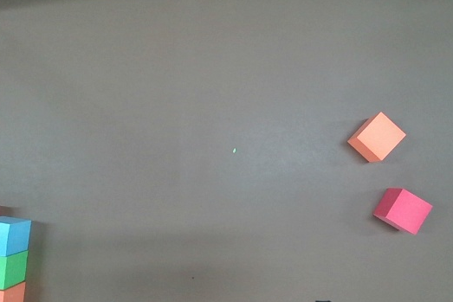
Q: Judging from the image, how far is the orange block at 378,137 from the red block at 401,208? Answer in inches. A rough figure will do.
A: around 5 inches
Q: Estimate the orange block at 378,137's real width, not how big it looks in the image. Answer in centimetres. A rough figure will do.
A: around 7 centimetres
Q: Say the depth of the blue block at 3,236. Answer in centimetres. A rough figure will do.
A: around 58 centimetres
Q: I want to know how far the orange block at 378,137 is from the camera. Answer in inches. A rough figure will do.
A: around 23 inches
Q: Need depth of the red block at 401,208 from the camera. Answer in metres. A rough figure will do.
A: around 0.58 metres
